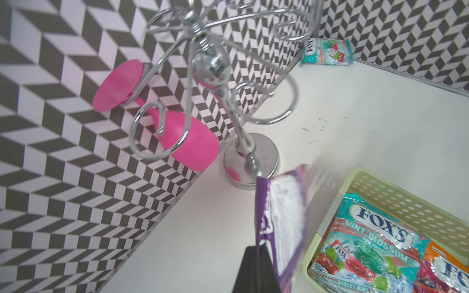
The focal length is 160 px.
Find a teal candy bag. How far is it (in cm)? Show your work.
Pixel: (323, 50)
Edge pixels: (327, 64), (328, 38)
Size in the image = sqrt((328 - 327)^2 + (64 - 38)^2) = 26 px
True size ≈ 9.0 cm
Distance = focal length * true size / size in the image = 160 * 9.0 / 26 = 55.4 cm
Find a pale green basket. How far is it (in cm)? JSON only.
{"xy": [408, 212], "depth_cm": 29.4}
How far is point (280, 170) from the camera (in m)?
0.412
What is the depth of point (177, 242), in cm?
37.7
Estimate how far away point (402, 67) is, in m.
0.512
